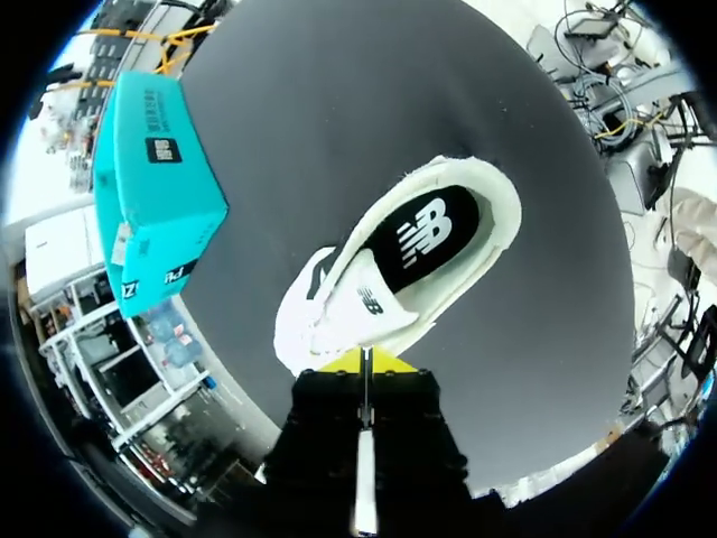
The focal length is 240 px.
Q: Now determine: the white sneaker at (392, 269) or the surface at (253, 218), which is farther from the camera?
A) the white sneaker at (392, 269)
B) the surface at (253, 218)
A: B)
Q: Give an estimate of the distance between the dark matte counter at (538, 167) and the white sneaker at (392, 269).
A) 8.3 cm
B) 17.4 cm
A: B)
Q: What depth would a depth sensor at the camera report for the dark matte counter at (538, 167)?
A) 8.7 cm
B) 16.5 cm
A: B)
Q: Could you tell me how far apart the surface at (296, 213) and the surface at (251, 99) really are?
A) 35.3 cm
B) 17.9 cm
A: B)
Q: How far away from the viewer does the surface at (229, 391) sit?
A) 444.6 cm
B) 103.3 cm
C) 214.3 cm
D) 49.8 cm
A: C)
